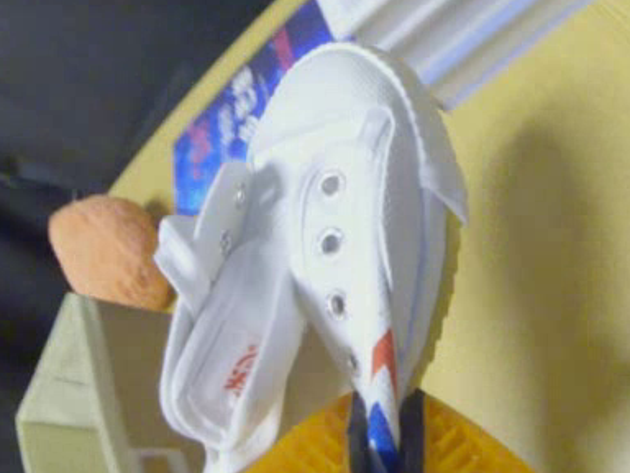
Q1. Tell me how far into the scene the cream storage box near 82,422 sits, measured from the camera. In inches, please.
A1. Roughly 14.3 inches.

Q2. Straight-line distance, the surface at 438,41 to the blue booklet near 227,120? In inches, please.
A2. Just about 9.3 inches.

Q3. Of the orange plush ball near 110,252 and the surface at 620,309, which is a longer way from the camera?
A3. The orange plush ball near 110,252, it's more distant.

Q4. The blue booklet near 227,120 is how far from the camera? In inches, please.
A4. About 18.8 inches from the camera.

